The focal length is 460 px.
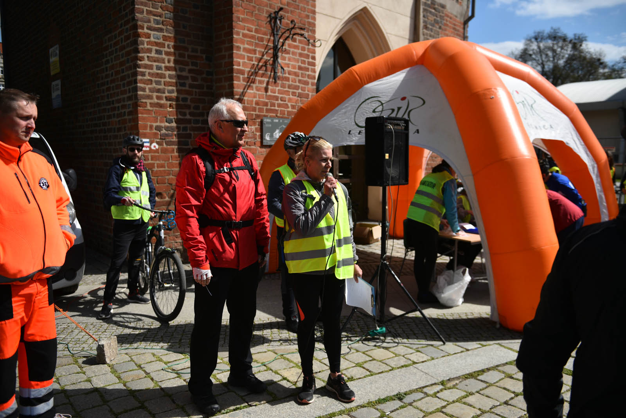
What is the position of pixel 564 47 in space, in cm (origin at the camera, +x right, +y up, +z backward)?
(2171, 1397, -3988)

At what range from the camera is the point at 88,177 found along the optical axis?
821 centimetres

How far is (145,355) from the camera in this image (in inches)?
158

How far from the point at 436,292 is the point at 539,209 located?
5.60ft

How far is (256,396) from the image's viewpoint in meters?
3.35

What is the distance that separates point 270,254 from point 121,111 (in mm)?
3189

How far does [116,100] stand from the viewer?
23.5 feet

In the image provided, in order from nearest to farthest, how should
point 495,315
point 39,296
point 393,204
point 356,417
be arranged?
point 39,296, point 356,417, point 495,315, point 393,204

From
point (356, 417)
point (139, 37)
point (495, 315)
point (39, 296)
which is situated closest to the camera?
point (39, 296)

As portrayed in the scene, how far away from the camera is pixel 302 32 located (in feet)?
26.1

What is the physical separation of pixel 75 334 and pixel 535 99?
6290 mm

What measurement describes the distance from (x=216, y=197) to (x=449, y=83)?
339cm

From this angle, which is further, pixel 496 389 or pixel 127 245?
pixel 127 245

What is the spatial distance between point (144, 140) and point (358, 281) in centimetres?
447

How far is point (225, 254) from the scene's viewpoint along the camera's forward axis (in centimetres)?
304

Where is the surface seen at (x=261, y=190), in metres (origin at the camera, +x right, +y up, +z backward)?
(-0.37, 0.14, -3.39)

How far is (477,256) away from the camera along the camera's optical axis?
328 inches

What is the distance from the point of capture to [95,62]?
7.72 metres

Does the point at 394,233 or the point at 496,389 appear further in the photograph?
the point at 394,233

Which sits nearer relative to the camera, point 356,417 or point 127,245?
point 356,417

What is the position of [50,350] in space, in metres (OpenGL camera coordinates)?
(-1.48, -0.80, -2.60)

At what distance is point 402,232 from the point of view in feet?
31.9

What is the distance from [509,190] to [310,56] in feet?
15.8
